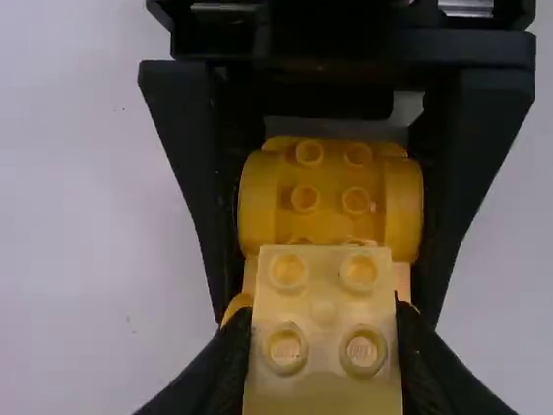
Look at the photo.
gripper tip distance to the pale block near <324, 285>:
1.2 cm
